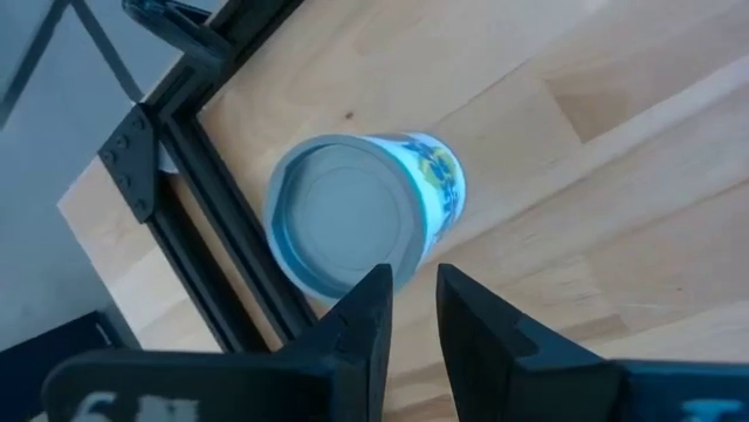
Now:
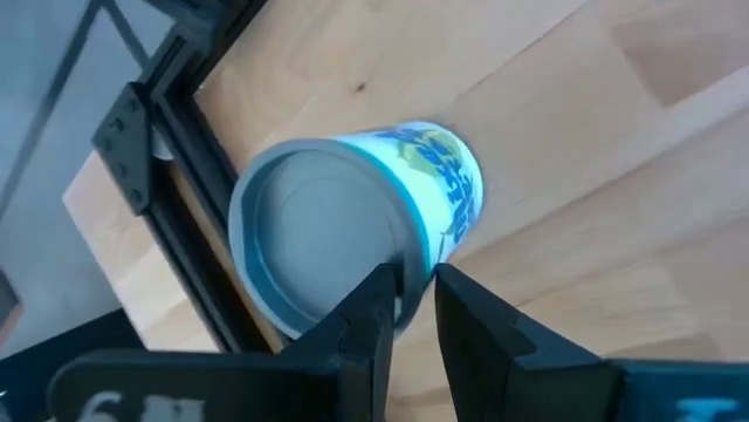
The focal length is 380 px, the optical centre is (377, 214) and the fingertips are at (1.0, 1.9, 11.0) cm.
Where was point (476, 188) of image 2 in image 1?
[460, 203]
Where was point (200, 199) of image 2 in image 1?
[203, 207]
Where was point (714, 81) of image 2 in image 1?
[617, 124]
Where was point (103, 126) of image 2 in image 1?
[110, 141]
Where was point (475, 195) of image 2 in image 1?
[458, 208]
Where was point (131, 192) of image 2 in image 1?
[136, 201]
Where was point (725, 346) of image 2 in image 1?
[632, 324]
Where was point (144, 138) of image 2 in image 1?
[151, 153]
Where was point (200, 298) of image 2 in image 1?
[201, 297]
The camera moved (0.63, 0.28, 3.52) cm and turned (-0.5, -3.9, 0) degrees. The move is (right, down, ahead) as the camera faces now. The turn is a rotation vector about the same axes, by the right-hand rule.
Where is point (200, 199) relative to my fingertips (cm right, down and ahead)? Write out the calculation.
In image 1: (203, 207)
Lens distortion: small
Without the rotation = (203, 207) rotated by (0.5, 3.9, 0) degrees = (233, 204)
Parallax in x = 233 - 200 = 33 px
Pixels from centre = 233 - 377 = -144 px
Depth = (focal length · move right - pixels from centre · move ahead) / parallax = (380 · 0.63 - (-144) · 3.52) / 33 = (239.4 - (-506.88)) / 33 = 746.28 / 33 = 22.6 cm
Right of the camera = (x - centre x) · depth / focal length = (200 - 377) · 22.6 / 380 = -10.5 cm
Down from the camera = (y - centre y) · depth / focal length = (199 - 214) · 22.6 / 380 = -0.9 cm
From the fingertips = (right, down, depth) - fingertips = (-10.5, -0.9, 22.6) - (1.0, 1.9, 11.0) = (-11.5, -2.8, 11.6) cm
Would closing now pinch that exact spot? no
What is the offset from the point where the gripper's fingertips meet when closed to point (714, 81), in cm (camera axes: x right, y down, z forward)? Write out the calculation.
In image 1: (617, 124)
Lens distortion: small
Without the rotation = (617, 124) rotated by (0.5, 3.9, 0) degrees = (655, 116)
Parallax in x = 655 - 714 = -59 px
Pixels from centre = 655 - 377 = 278 px
Depth = (focal length · move right - pixels from centre · move ahead) / parallax = (380 · 0.63 - 278 · 3.52) / (-59) = (239.4 - 978.56) / (-59) = -739.16 / (-59) = 12.5 cm
Right of the camera = (x - centre x) · depth / focal length = (714 - 377) · 12.5 / 380 = 11.1 cm
Down from the camera = (y - centre y) · depth / focal length = (81 - 214) · 12.5 / 380 = -4.4 cm
From the fingertips = (right, down, depth) - fingertips = (11.1, -4.4, 12.5) - (1.0, 1.9, 11.0) = (10.1, -6.3, 1.5) cm
Would closing now pinch that exact spot? no
